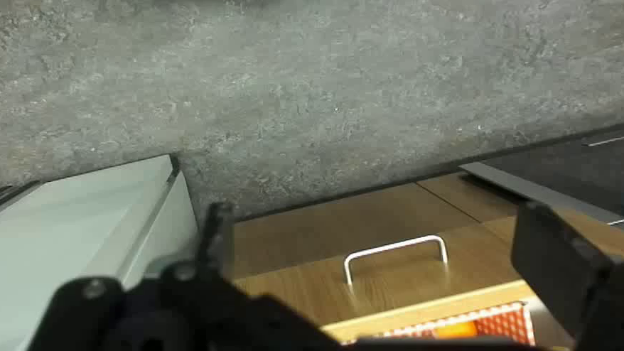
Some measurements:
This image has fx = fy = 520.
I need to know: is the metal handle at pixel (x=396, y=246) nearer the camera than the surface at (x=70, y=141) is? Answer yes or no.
Yes
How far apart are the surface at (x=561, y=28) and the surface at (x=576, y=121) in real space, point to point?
Approximately 0.24 m
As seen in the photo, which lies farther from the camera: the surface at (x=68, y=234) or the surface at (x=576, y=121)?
The surface at (x=576, y=121)
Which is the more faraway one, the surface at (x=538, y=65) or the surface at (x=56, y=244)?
The surface at (x=538, y=65)
